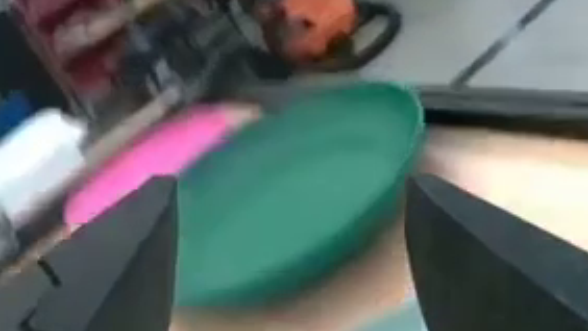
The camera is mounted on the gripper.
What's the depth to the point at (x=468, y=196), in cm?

It's 10 cm away.

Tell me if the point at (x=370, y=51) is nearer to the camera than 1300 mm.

no

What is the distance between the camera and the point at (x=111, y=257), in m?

Approximately 0.08 m.

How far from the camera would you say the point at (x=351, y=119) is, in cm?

55 cm or so.

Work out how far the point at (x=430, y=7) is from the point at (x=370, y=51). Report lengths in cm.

Somewhere around 39 cm.

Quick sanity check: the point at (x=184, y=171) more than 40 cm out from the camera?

yes

